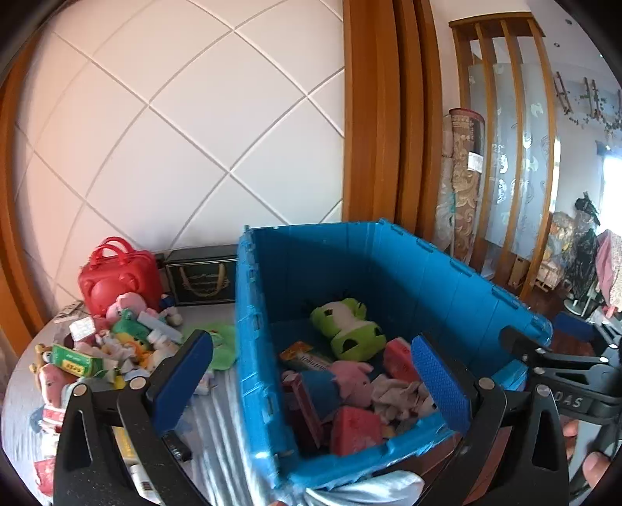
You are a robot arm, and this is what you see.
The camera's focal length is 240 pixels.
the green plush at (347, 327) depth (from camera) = 55.2 cm
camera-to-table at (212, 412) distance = 39.0 cm
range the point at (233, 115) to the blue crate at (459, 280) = 85.0 cm
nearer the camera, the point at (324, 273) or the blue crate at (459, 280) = the blue crate at (459, 280)
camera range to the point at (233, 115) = 70.4 cm
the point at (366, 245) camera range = 71.5 cm
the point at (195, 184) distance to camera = 75.4 cm
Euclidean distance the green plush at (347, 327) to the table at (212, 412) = 36.8 cm
